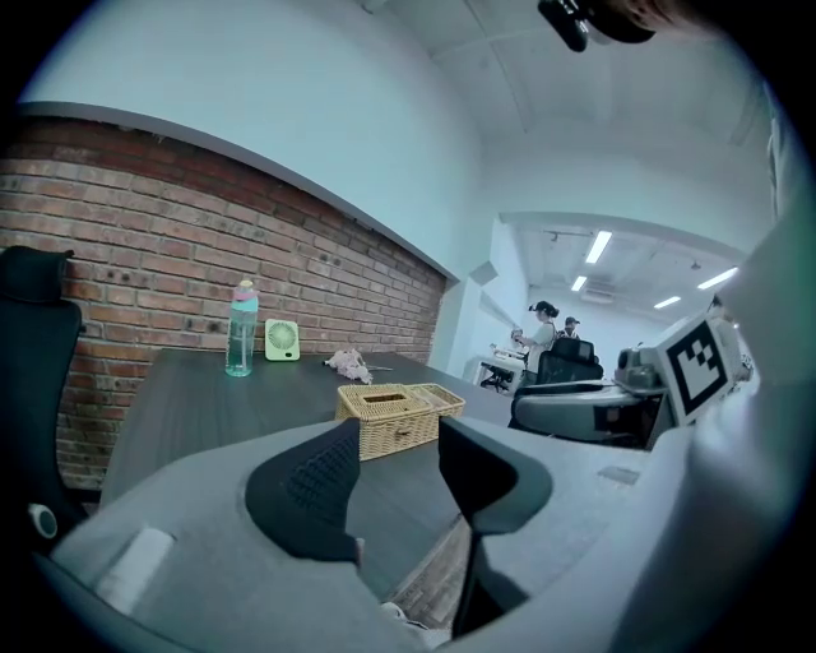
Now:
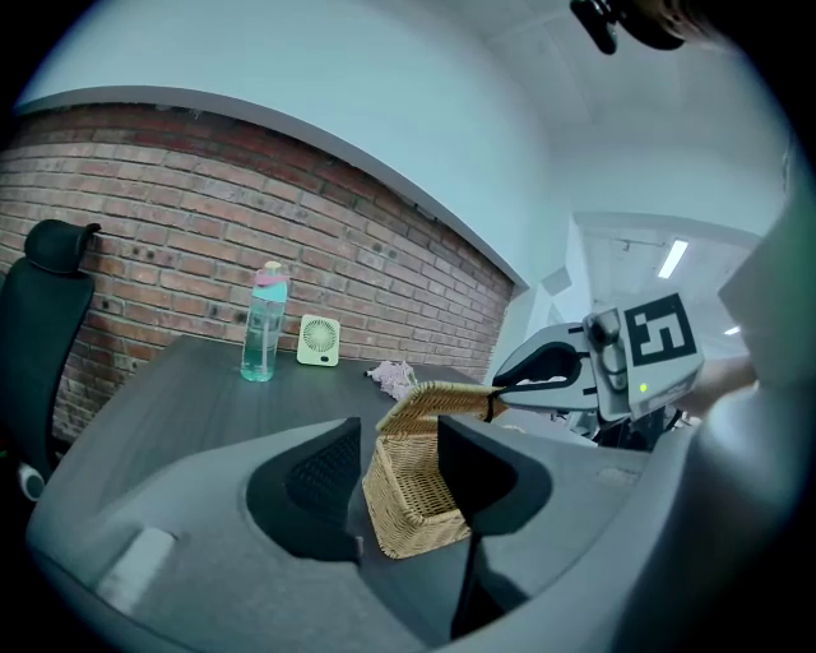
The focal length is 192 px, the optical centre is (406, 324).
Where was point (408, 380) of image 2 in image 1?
[358, 363]
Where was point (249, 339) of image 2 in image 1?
[231, 346]
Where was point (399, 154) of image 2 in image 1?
[340, 180]
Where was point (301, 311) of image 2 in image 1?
[264, 317]
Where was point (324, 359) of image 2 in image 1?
[288, 354]
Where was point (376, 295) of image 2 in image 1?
[326, 297]
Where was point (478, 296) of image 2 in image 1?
[414, 291]
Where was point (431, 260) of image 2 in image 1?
[370, 264]
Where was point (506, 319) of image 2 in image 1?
[442, 308]
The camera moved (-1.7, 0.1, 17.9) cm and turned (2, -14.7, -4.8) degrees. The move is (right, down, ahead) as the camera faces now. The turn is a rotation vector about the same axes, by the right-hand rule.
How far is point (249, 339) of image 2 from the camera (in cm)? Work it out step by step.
In image 1: (231, 346)
Lens distortion: too large to triangulate
Depth by eye ≈ 35.7 cm
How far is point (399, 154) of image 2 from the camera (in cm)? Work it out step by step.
In image 1: (340, 180)
Lens distortion: too large to triangulate
Depth by eye ≈ 51.9 cm
